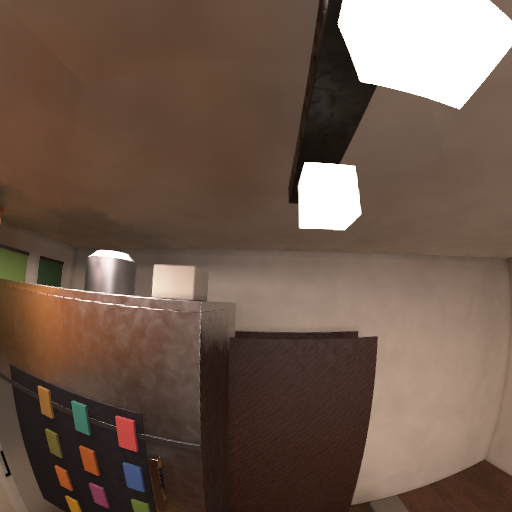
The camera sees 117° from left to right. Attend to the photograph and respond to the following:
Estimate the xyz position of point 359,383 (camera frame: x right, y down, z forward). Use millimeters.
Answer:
(739, 910, 1532)

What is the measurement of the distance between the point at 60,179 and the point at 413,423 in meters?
3.34

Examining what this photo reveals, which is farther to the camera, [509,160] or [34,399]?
[34,399]

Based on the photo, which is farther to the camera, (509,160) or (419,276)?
(419,276)

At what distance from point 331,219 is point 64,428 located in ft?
4.84

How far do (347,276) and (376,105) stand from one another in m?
1.81

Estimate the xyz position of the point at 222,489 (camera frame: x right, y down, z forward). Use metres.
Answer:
(-0.221, 1.541, 1.142)

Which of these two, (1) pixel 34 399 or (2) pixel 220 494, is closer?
(1) pixel 34 399

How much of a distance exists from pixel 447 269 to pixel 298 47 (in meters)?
2.64

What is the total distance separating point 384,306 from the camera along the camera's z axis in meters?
2.06

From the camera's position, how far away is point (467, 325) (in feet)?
6.44

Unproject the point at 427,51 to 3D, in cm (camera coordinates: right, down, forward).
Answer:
(11.4, -13.6, 9.9)

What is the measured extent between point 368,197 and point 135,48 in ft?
3.31

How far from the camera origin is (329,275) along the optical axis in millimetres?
2134

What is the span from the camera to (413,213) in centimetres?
113.4

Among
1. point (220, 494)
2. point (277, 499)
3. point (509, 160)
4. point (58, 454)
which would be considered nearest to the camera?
point (509, 160)

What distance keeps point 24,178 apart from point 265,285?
6.188 ft

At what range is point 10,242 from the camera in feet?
4.49

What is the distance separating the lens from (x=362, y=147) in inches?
26.20

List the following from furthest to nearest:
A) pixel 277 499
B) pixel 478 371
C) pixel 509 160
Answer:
pixel 478 371, pixel 277 499, pixel 509 160

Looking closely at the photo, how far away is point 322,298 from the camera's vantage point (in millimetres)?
2099

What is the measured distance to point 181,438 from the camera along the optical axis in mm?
791

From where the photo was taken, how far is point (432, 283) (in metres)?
2.07
